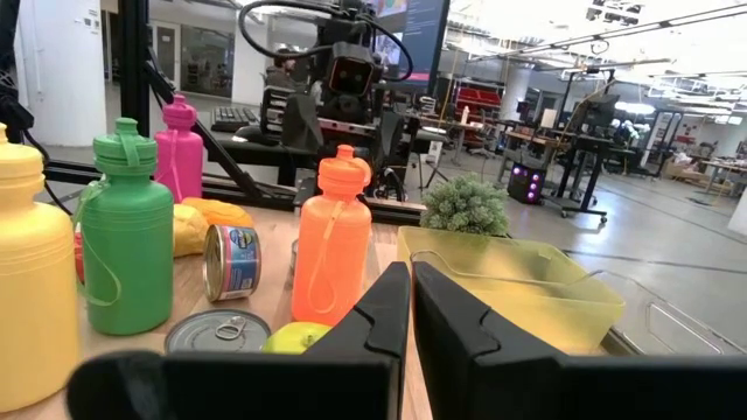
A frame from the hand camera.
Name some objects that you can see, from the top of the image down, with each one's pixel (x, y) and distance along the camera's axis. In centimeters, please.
black computer monitor: [419, 25], 101.8 cm
black computer monitor: [523, 107], 534.3 cm
black computer monitor: [600, 111], 433.0 cm
black keyboard: [230, 119], 113.6 cm
pink bottle: [180, 151], 58.9 cm
black computer tower: [525, 183], 472.4 cm
green potted plant: [467, 204], 58.2 cm
green bottle: [125, 217], 31.5 cm
tin can: [232, 259], 39.9 cm
yellow plastic bin: [583, 303], 43.4 cm
tin can: [220, 330], 34.0 cm
yellow bottle: [40, 350], 26.5 cm

